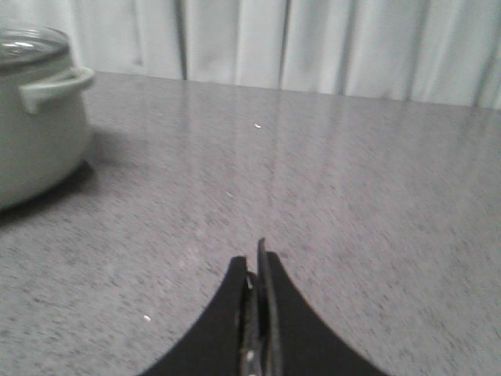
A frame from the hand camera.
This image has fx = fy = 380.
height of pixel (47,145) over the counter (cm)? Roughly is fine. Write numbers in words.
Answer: six centimetres
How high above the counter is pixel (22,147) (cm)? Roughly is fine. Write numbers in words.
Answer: seven centimetres
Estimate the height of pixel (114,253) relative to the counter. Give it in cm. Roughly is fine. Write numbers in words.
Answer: zero centimetres
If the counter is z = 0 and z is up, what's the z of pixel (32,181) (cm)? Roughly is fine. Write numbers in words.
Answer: three centimetres
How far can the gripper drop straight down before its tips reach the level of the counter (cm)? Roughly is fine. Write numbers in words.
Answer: fourteen centimetres
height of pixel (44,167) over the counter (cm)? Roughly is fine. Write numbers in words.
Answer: four centimetres
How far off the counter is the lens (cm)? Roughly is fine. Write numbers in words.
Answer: twenty-two centimetres
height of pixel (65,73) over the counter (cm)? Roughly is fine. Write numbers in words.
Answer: twelve centimetres
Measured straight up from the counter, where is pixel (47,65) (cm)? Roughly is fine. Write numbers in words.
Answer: thirteen centimetres
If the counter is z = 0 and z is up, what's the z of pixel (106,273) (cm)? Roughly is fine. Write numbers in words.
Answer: zero centimetres
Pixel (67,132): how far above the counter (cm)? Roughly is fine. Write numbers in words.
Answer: seven centimetres
